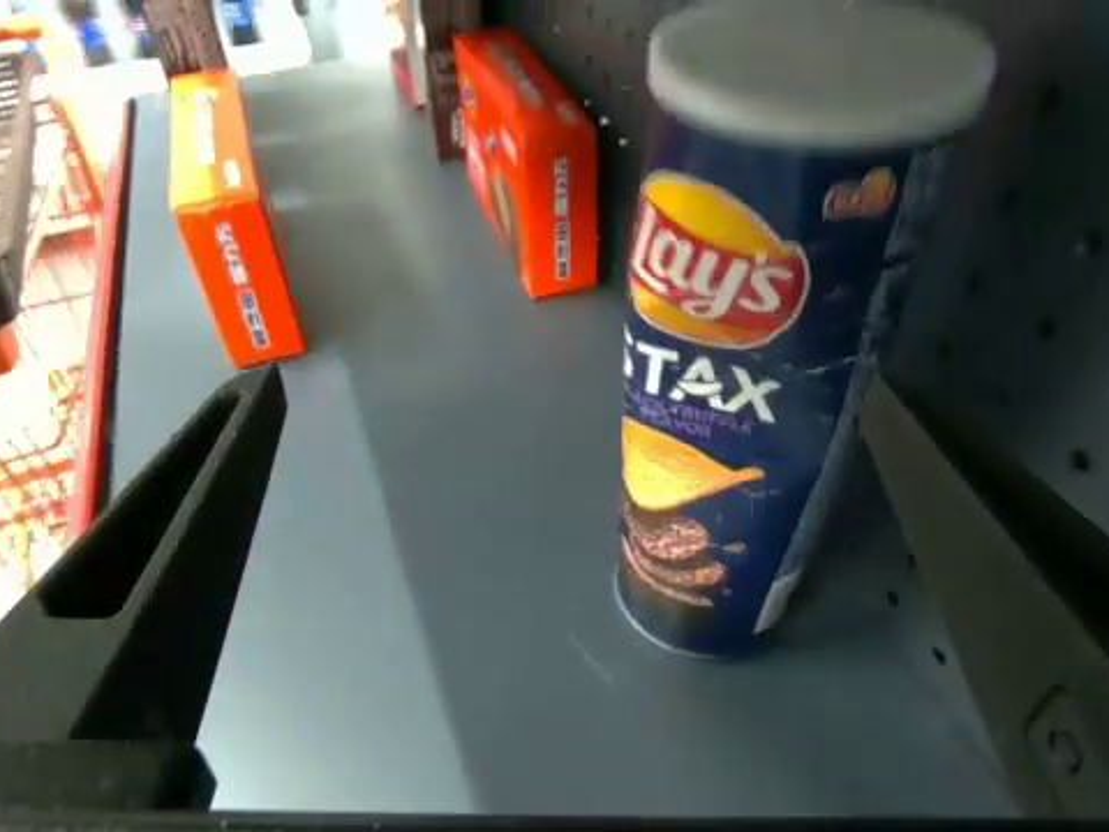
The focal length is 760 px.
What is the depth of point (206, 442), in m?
0.105
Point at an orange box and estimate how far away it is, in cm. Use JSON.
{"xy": [218, 199], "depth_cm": 36.1}
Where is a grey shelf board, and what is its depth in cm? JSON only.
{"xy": [444, 682], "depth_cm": 29.7}
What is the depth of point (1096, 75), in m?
0.179
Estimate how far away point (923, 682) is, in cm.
29.3
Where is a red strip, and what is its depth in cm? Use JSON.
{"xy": [91, 488], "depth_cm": 36.9}
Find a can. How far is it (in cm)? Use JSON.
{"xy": [819, 93], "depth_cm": 16.4}
